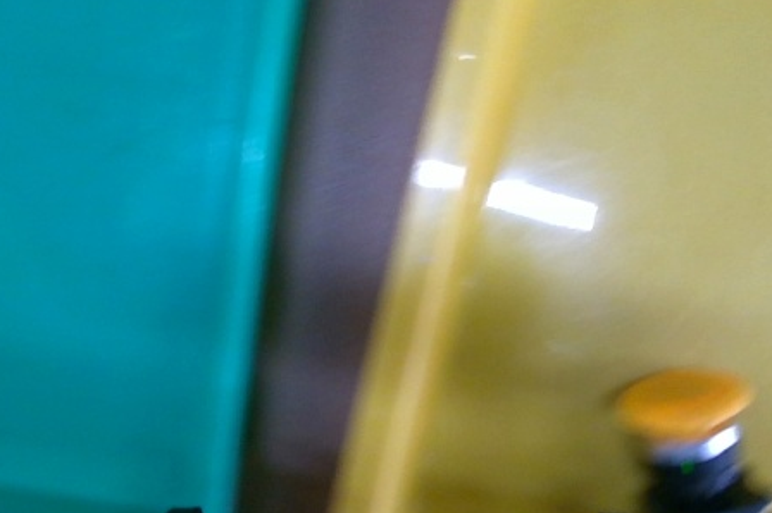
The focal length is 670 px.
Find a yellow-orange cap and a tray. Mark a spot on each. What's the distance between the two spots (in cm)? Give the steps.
Yellow-orange cap: pixel (674, 405), depth ~ 20.8 cm
Tray: pixel (709, 150), depth ~ 22.3 cm
Offset across the image ~ 8.5 cm
Depth offset = 22.3 - 20.8 = 1.5 cm
Total distance = sqrt(offset across the image**2 + depth offset**2) = sqrt(8.5**2 + 1.5**2) = 8.6 cm
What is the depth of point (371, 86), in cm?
22.3
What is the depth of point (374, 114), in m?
0.223
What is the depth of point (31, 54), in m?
0.222
